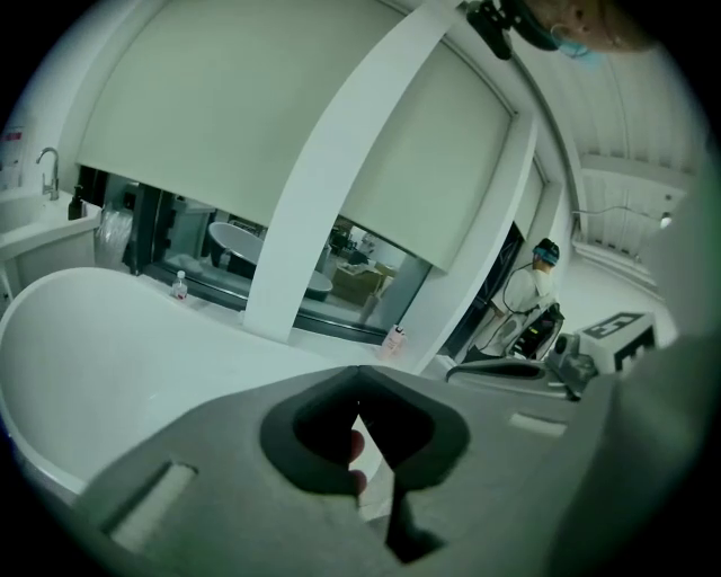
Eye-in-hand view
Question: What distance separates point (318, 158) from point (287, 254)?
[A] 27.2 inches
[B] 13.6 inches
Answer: [B] 13.6 inches

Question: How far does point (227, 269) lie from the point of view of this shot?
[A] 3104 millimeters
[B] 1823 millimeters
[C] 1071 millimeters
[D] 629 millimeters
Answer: [C] 1071 millimeters

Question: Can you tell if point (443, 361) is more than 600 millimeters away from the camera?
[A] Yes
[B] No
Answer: [A] Yes

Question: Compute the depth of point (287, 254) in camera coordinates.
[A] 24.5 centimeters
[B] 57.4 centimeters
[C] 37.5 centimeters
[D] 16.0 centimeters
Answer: [B] 57.4 centimeters

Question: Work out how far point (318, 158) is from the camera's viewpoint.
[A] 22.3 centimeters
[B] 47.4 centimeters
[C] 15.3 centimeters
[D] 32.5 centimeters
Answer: [B] 47.4 centimeters

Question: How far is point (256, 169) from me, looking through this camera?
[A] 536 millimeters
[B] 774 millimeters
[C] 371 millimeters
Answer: [A] 536 millimeters

